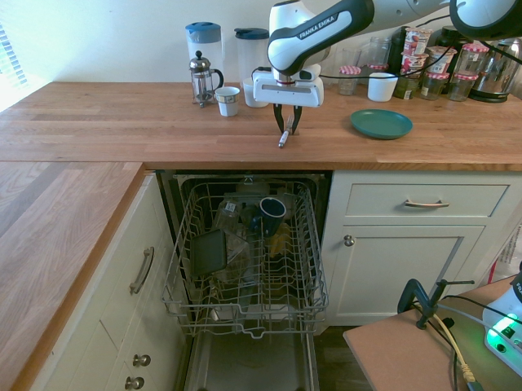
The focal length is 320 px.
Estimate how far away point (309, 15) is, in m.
0.735
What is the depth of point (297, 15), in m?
0.742
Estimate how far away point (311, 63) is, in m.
0.729
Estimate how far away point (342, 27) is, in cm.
59.0
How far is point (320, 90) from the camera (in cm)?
86.0
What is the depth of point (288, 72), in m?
0.714
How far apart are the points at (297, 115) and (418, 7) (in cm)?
43.2
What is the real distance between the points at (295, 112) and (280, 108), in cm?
4.8
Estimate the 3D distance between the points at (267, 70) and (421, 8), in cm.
42.9
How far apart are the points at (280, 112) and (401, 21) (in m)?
0.427
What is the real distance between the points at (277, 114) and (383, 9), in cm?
43.8
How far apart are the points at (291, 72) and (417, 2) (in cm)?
26.6
